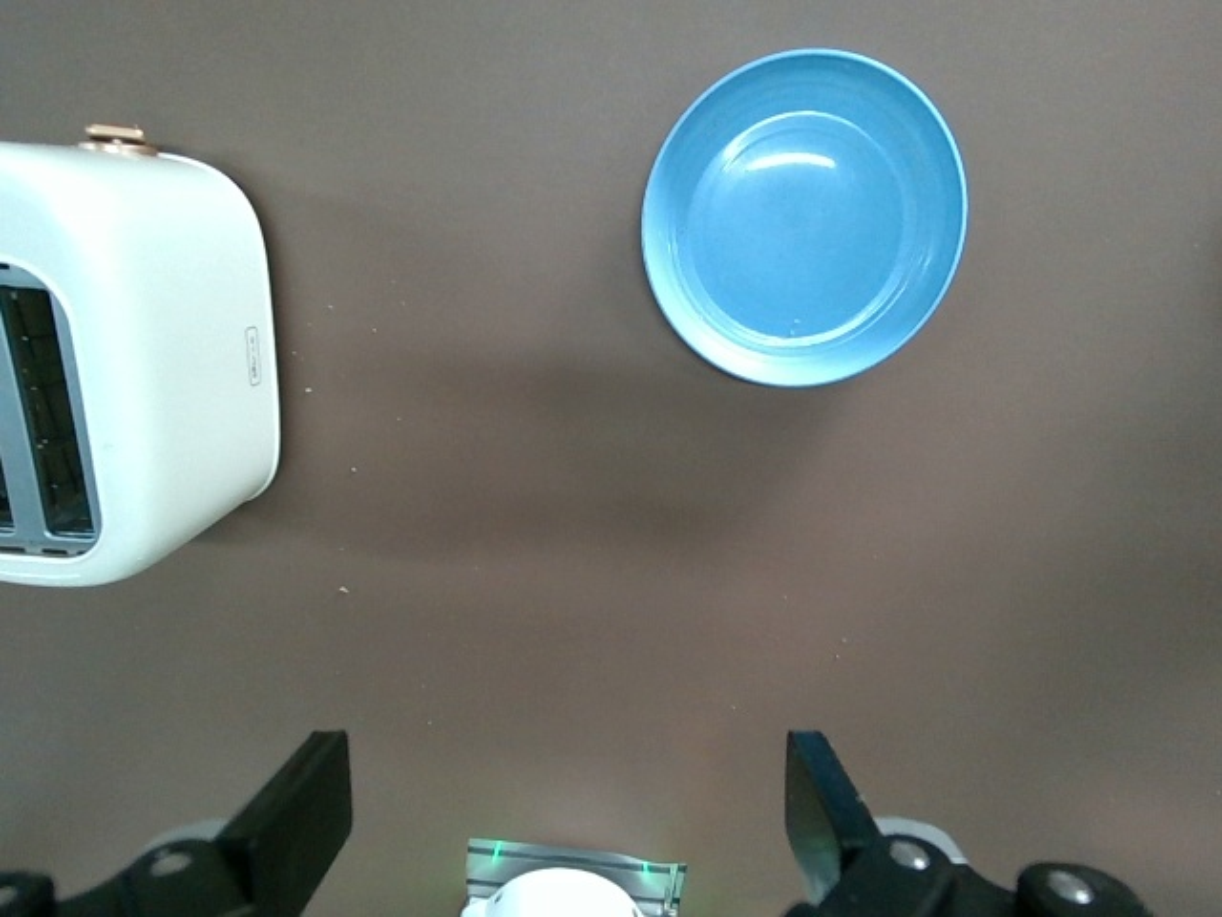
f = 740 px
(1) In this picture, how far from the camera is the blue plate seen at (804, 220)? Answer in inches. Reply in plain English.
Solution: The depth of the blue plate seen at (804, 220) is 18.5 in.
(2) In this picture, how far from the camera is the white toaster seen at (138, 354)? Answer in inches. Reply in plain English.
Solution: The depth of the white toaster seen at (138, 354) is 14.4 in.
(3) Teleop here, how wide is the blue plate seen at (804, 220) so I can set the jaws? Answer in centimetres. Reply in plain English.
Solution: The true width of the blue plate seen at (804, 220) is 19.8 cm.
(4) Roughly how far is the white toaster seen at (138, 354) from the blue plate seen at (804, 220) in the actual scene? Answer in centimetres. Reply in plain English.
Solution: The vector from the white toaster seen at (138, 354) to the blue plate seen at (804, 220) has a length of 38.7 cm.
